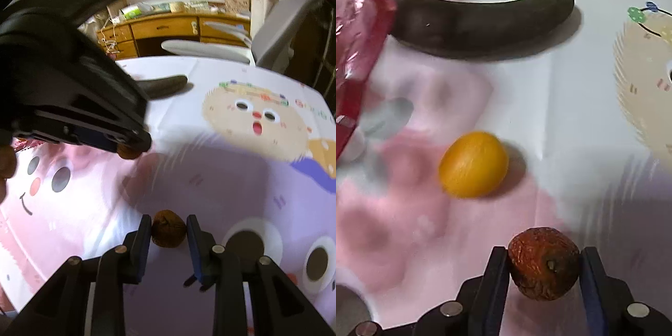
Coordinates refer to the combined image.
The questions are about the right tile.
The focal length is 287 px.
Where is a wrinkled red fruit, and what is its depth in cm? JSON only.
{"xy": [544, 264], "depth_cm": 10.8}
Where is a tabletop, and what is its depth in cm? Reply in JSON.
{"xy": [588, 101], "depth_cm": 17.8}
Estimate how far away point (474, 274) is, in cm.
15.1
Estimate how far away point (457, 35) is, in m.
0.141
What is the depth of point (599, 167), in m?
0.174
